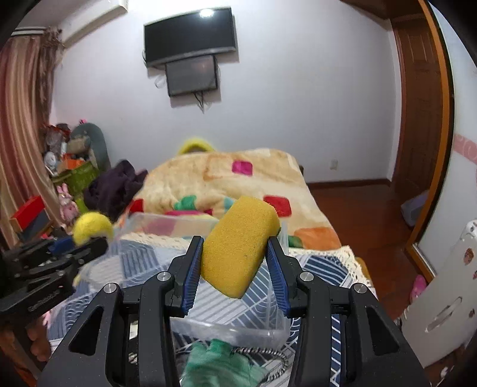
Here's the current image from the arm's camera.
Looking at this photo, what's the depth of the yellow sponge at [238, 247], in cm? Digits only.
10.5
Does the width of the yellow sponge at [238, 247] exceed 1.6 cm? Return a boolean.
true
